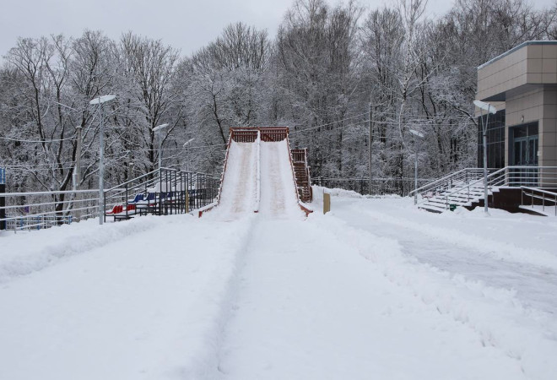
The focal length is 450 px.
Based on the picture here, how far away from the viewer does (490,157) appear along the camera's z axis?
2961 cm

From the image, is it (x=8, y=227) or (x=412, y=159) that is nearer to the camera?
(x=8, y=227)

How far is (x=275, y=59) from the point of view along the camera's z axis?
52844 millimetres

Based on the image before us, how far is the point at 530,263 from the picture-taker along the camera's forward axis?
9562 mm

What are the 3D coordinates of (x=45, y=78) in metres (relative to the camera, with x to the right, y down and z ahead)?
(-17.05, -8.17, 32.78)

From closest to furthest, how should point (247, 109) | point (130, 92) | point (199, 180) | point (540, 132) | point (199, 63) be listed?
point (540, 132) < point (199, 180) < point (130, 92) < point (247, 109) < point (199, 63)

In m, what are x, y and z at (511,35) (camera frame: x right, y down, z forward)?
(19.85, -13.22, 38.31)

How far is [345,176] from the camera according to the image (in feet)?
156

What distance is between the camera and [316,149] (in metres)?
47.6

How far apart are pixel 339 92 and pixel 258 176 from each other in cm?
2141

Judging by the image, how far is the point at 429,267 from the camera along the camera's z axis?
8.38 metres

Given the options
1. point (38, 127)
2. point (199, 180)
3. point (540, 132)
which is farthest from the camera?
point (38, 127)

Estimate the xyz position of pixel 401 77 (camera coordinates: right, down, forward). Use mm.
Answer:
(11612, -10654, 42438)

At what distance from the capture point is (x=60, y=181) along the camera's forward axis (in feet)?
110

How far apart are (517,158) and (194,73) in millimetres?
34471

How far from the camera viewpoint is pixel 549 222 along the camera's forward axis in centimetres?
1620

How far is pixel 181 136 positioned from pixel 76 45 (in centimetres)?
1653

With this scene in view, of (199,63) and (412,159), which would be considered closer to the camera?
(412,159)

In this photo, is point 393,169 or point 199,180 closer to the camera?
point 199,180

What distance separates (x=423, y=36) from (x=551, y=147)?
23.9 metres

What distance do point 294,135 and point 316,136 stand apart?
7.98 feet

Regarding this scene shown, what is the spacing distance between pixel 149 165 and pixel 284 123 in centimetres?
1576

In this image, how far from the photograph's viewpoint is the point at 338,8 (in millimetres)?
47500
